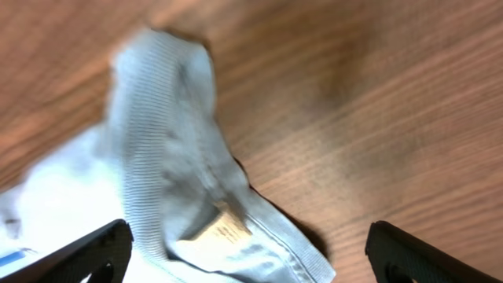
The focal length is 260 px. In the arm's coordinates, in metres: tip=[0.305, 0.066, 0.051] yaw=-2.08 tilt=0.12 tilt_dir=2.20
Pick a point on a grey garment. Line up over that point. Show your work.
Grey garment: at (182, 174)
Where the gripper would land: (254, 146)
Error right in the picture ≈ -0.041 m
Error up in the picture ≈ -0.013 m
Picture right, in the arm's axes = (cos(yaw), sin(yaw)) = (cos(-2.08), sin(-2.08)) = (-0.487, -0.873)
Picture up, in the arm's axes = (-sin(yaw), cos(yaw)) = (0.873, -0.487)
Move = error right × picture right + error up × picture up = -0.041 × (-0.487, -0.873) + (-0.013) × (0.873, -0.487) = (0.009, 0.042) m
Target = tip + move = (0.305, 0.066) + (0.009, 0.042) = (0.314, 0.108) m
Length of the move = √(0.009² + 0.042²) = 0.043 m
Lined up to begin with (within 0.02 m)? 0.043 ≥ 0.02, so no
